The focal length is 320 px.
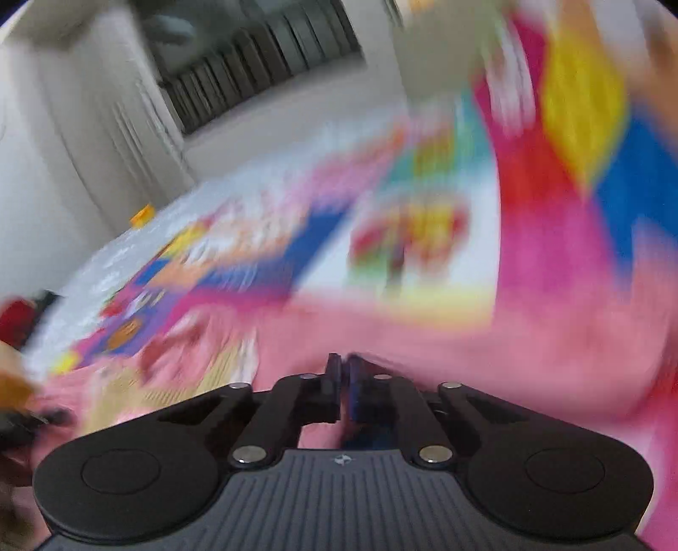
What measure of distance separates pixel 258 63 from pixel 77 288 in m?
1.752

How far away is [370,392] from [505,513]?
5.9 centimetres

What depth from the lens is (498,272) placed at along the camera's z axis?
223mm

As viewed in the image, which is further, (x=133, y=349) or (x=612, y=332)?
(x=133, y=349)

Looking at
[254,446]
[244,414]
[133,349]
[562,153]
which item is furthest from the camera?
[133,349]

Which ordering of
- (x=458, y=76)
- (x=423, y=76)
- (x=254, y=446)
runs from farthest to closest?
(x=423, y=76) > (x=458, y=76) > (x=254, y=446)

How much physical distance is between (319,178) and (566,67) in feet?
1.635

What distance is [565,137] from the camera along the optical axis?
19.4cm

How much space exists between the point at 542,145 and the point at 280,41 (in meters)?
2.112

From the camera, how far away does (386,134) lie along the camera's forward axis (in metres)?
0.656

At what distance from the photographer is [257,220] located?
53.9 cm

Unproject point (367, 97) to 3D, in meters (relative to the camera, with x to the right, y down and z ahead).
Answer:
(0.154, -1.188, 1.717)

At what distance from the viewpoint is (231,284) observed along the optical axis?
377 millimetres

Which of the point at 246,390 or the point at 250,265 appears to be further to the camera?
the point at 250,265

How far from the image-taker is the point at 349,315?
0.252 metres

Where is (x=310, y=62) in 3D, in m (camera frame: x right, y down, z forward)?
(-0.212, -1.491, 1.694)

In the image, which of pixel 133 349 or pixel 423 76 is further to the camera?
pixel 423 76

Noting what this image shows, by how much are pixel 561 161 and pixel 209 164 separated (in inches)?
88.76

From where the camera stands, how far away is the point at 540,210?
23.2cm

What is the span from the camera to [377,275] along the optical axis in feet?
0.923

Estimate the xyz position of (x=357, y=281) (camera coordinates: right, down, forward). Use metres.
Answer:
(0.013, -0.006, 0.285)

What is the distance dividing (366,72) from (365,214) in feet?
5.730

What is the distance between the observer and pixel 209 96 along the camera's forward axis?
5.916 feet
